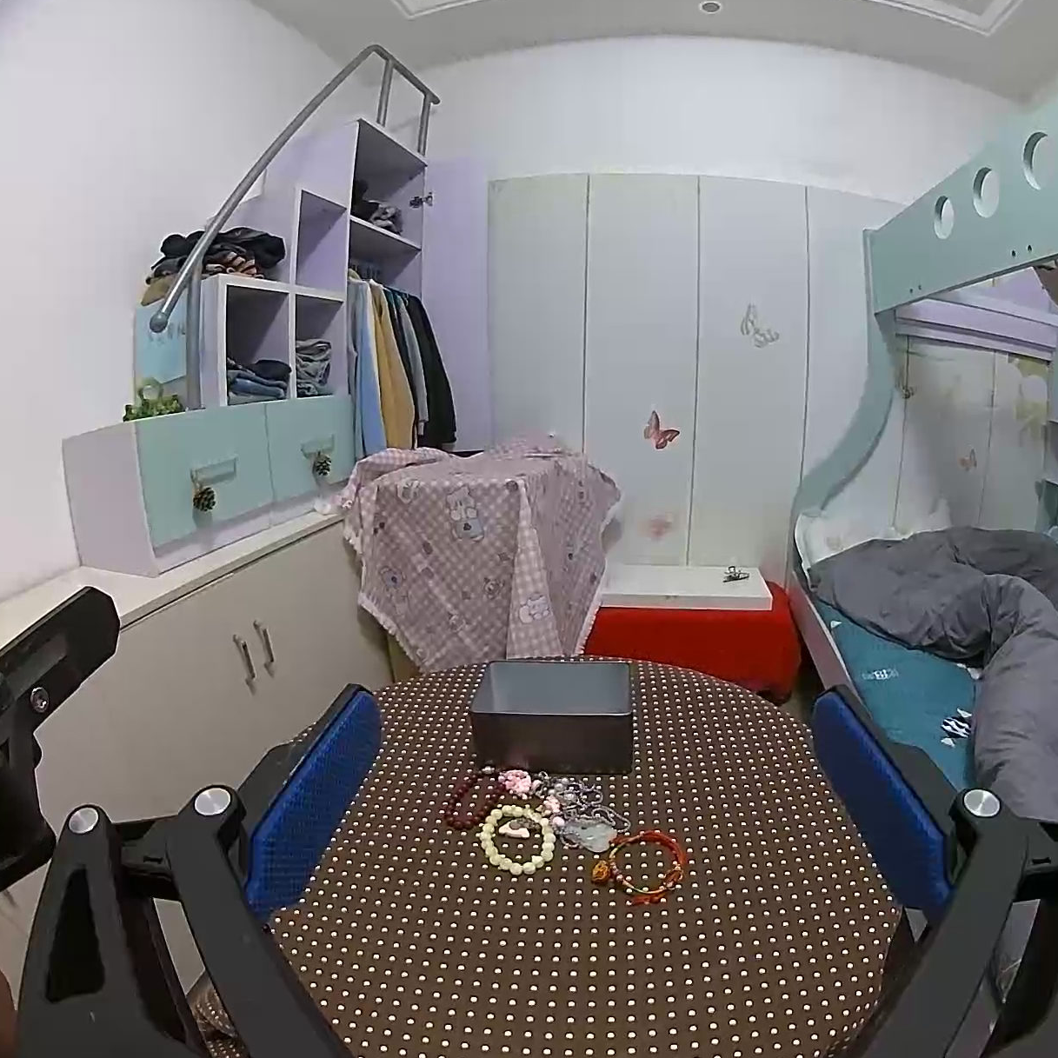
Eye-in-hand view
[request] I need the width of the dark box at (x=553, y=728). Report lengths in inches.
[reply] I'd estimate 5.6 inches.
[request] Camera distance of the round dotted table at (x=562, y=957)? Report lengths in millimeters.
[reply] The camera is 267 millimeters from the round dotted table at (x=562, y=957).
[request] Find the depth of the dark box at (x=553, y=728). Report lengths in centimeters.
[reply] Looks like 44.3 centimeters.
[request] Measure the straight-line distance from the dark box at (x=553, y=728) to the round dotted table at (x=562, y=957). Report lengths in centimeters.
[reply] Estimated: 20.5 centimeters.
